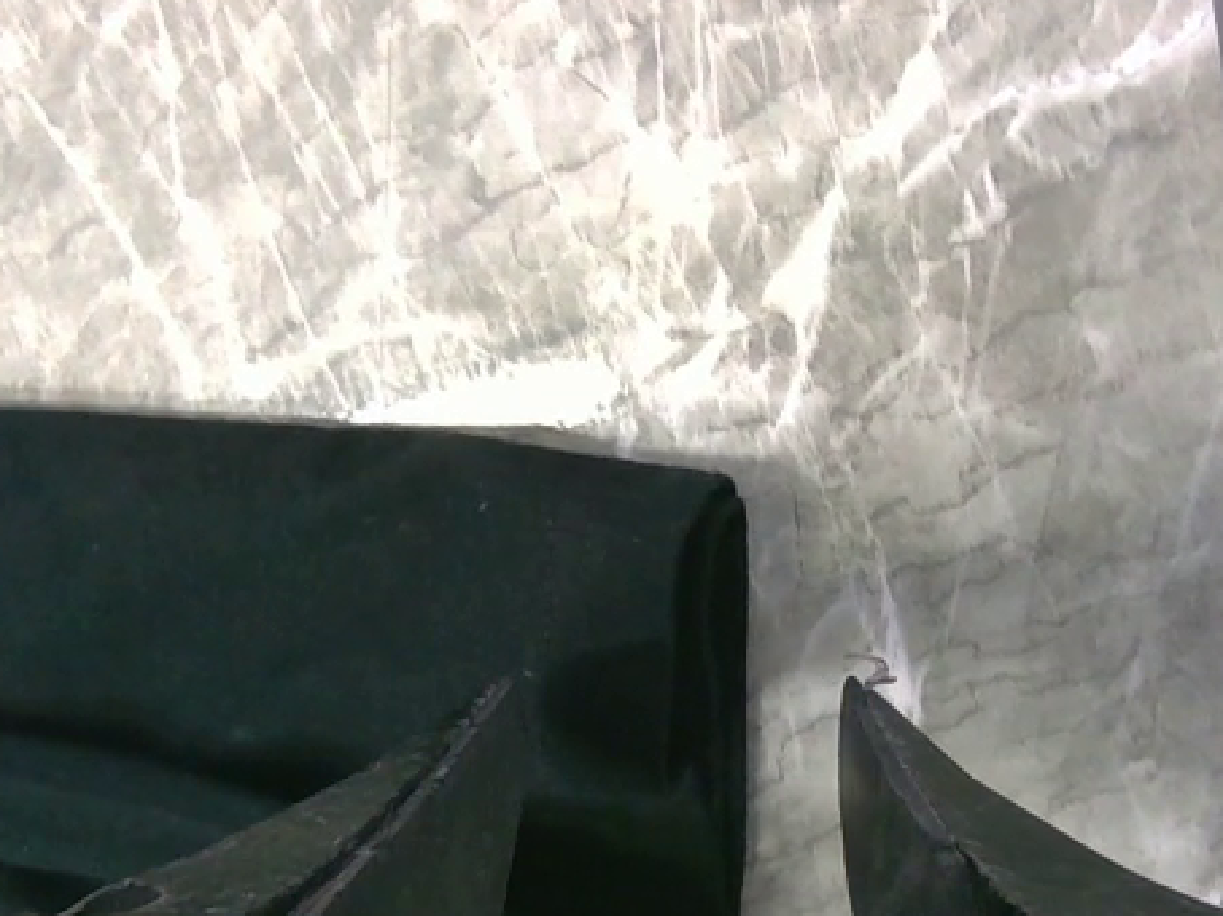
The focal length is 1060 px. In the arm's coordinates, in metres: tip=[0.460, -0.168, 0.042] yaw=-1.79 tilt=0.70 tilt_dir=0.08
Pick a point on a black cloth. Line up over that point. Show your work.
Black cloth: at (119, 631)
Where the gripper would land: (694, 690)
Error right in the picture ≈ -0.110 m
Error up in the picture ≈ 0.000 m
Picture right, in the arm's axes = (cos(yaw), sin(yaw)) = (cos(-1.79), sin(-1.79)) = (-0.217, -0.976)
Picture up, in the arm's axes = (-sin(yaw), cos(yaw)) = (0.976, -0.217)
Move = error right × picture right + error up × picture up = -0.110 × (-0.217, -0.976) + 0.000 × (0.976, -0.217) = (0.024, 0.107) m
Target = tip + move = (0.460, -0.168) + (0.024, 0.107) = (0.484, -0.061) m
Length of the move = √(0.024² + 0.107²) = 0.110 m
Lined up before the move (within 0.02 m)? 0.110 ≥ 0.02, so no
